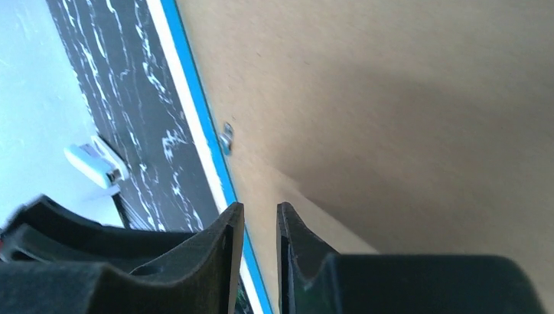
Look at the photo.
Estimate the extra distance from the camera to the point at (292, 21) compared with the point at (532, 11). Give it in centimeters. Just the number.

5.0

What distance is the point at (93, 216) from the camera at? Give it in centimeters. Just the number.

57.7

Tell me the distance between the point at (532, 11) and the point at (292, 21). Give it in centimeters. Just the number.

7.4

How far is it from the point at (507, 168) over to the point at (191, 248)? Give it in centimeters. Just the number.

8.9

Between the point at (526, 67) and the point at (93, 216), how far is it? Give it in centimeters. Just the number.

64.2

